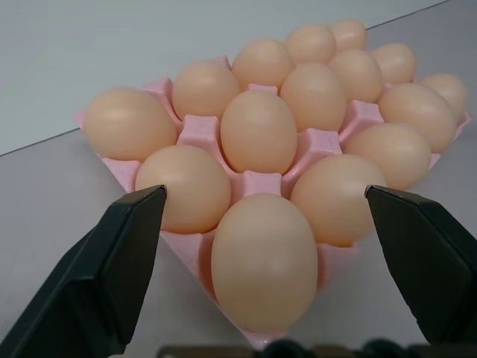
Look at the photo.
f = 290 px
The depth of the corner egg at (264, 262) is 0.09 m.
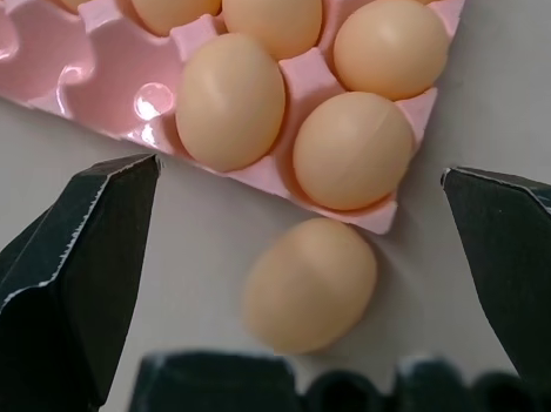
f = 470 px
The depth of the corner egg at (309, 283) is 0.15 m.
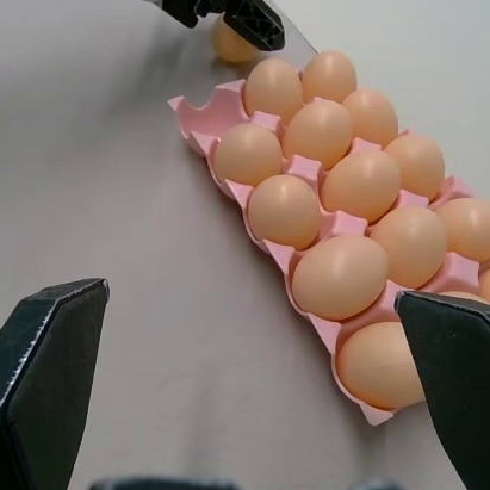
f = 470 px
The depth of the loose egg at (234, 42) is 0.37 m.
